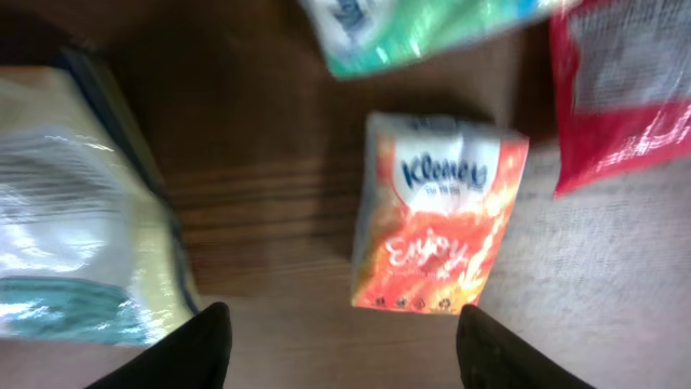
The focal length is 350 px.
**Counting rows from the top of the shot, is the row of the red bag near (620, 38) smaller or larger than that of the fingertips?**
smaller

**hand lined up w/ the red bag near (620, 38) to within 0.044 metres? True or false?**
false

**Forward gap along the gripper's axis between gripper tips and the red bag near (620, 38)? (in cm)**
3.8 centimetres

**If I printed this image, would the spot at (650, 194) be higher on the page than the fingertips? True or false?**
true

